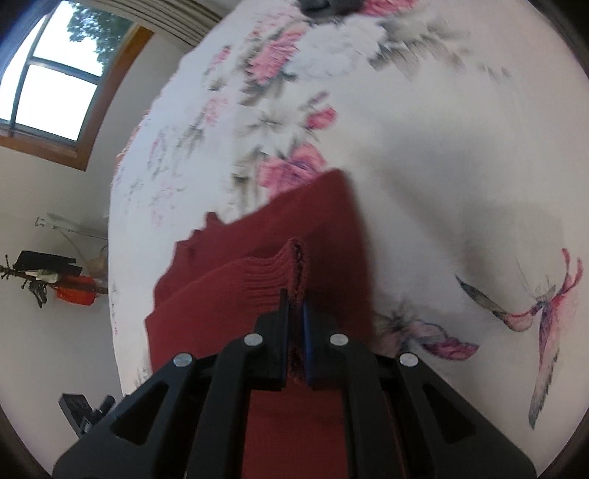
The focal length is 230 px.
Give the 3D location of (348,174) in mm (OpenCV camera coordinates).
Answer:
(36, -50, 160)

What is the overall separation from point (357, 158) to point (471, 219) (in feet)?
0.301

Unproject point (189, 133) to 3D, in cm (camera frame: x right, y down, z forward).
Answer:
(-22.6, -22.1, 38.2)

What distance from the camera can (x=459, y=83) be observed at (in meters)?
0.106

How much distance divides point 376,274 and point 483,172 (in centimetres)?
9.8

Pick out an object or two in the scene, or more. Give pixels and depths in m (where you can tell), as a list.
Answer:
- red garment [265,236]
- sheet [442,166]: 0.115 m

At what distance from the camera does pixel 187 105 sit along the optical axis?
1.481 feet

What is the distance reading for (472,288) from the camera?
0.327 ft

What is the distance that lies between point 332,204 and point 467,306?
0.117m

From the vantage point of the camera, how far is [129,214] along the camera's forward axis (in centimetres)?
62.4

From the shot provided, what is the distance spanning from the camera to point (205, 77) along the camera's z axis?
42.1 centimetres

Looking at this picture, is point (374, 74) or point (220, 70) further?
point (220, 70)

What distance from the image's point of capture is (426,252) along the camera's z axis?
0.118 m

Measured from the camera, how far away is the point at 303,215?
177 mm

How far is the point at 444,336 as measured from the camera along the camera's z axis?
4.30 inches

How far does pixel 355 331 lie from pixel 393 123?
0.498ft

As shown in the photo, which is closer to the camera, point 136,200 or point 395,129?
point 395,129

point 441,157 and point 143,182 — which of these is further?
point 143,182
